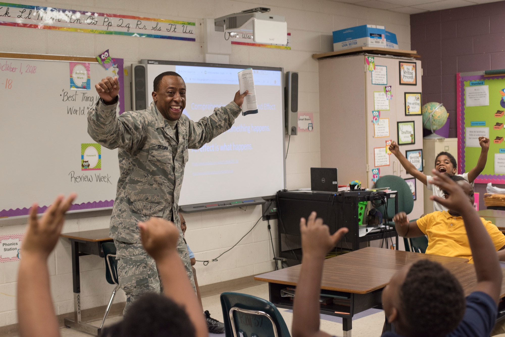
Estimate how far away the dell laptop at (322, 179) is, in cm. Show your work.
Endpoints: (310, 179), (337, 179)
Actual size ≈ 24.5 cm
Size in pixels = 337 - 310 = 27 px
Focal length ≈ 500 px
Depth = focal length · actual size / size in pixels = 500 · 24.5 / 27 = 453.7 cm
